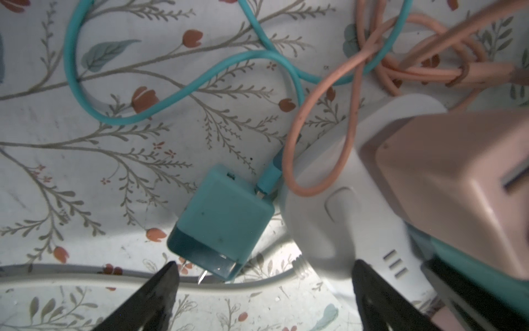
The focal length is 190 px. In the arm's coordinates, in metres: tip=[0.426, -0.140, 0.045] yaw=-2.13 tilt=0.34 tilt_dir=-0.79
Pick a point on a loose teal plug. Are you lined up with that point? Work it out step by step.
Loose teal plug: at (223, 221)
Where the gripper would land: (259, 240)
Gap right in the picture ≈ -0.020 m
Gap up in the picture ≈ 0.026 m
Picture right, in the arm's axes = (cos(yaw), sin(yaw)) = (cos(-2.13), sin(-2.13)) = (-0.531, -0.848)
Picture up, in the arm's axes = (-sin(yaw), cos(yaw)) = (0.848, -0.531)
Move = gap right * picture right + gap up * picture up = -0.020 * (-0.531, -0.848) + 0.026 * (0.848, -0.531) = (0.033, 0.003) m
Goal = tip + move = (0.426, -0.140) + (0.033, 0.003) = (0.459, -0.137) m
Distance to move = sqrt(0.033^2 + 0.003^2) = 0.033 m
Lined up (within 0.02 m)? 0.033 >= 0.02, so no
